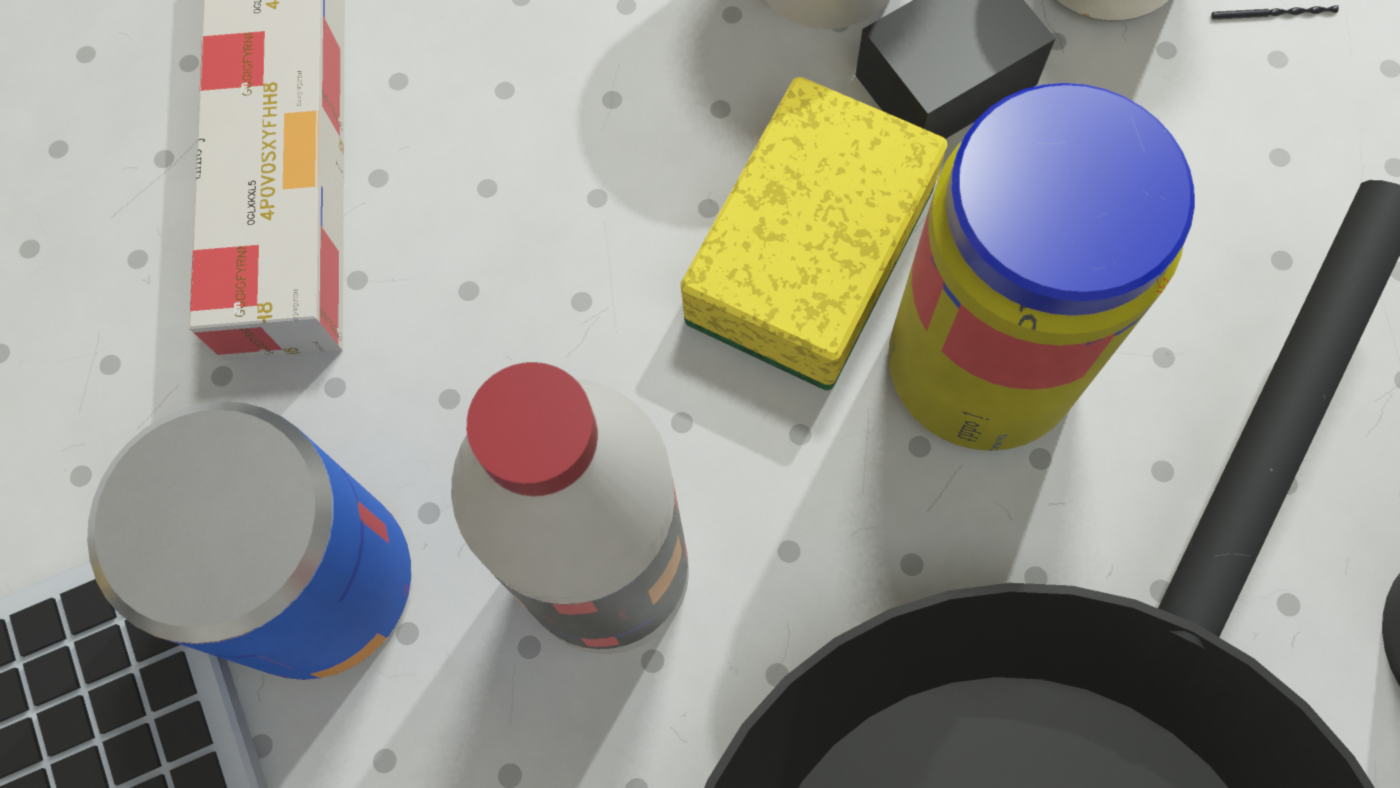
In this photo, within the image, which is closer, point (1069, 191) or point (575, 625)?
point (1069, 191)

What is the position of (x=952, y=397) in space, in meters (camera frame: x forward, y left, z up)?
(0.465, -0.087, -0.001)

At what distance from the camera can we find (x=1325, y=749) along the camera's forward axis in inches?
17.10

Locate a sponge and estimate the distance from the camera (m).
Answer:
[811,232], 0.499 m

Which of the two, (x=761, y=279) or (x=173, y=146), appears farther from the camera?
(x=173, y=146)

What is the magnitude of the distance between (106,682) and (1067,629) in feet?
1.115

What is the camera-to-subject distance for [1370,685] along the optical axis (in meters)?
0.481

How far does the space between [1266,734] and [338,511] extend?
31.2 centimetres

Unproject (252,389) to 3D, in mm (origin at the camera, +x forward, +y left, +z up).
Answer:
(528, 176, 2)

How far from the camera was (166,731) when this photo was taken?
47.1 cm

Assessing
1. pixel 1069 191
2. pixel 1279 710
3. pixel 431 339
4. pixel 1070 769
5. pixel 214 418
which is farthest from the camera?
pixel 431 339

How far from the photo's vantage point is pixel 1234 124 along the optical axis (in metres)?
0.551

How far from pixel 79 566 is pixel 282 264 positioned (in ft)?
0.438

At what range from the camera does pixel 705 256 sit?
49.7 cm

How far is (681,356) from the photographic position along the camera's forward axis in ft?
1.728

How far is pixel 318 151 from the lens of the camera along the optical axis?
1.704ft

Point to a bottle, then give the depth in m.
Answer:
(572,506), 0.338 m

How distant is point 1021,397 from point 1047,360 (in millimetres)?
37

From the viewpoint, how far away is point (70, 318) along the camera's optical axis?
0.539 metres
